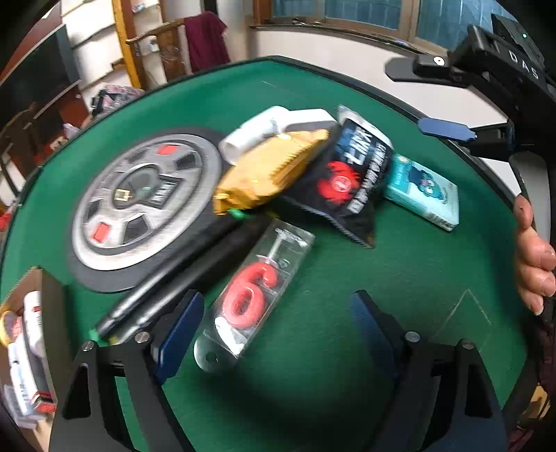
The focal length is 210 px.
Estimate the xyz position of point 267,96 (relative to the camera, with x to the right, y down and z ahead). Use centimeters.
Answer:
(-1.6, -22.4, 29.6)

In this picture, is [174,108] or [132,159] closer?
[132,159]

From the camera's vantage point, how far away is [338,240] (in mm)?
147

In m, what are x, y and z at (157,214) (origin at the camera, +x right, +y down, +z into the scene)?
(-0.103, -0.016, 0.162)

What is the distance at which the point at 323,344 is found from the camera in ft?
0.36

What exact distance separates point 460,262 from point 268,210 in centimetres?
16.8

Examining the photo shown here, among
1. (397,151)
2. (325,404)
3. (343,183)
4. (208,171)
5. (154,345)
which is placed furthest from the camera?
(397,151)

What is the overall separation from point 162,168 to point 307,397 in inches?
9.34

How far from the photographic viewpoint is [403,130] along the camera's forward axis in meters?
0.24

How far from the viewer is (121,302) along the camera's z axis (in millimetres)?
110

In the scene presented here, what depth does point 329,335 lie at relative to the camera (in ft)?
0.37

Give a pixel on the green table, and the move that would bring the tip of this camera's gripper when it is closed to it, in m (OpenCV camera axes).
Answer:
[348,348], offset (0.041, 0.032, -0.023)

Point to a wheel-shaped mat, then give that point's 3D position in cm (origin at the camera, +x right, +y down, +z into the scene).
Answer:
(139,209), at (-12.7, -2.3, 16.7)

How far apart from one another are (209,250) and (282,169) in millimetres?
69

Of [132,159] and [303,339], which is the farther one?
[132,159]

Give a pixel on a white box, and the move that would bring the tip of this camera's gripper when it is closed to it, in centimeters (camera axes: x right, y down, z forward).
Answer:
(278, 125), offset (0.1, -12.6, 3.4)

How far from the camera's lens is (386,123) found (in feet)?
0.82

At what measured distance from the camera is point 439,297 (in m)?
0.12

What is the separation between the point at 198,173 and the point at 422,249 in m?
0.21

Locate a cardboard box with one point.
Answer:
(52, 289)

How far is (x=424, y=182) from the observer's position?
0.501ft
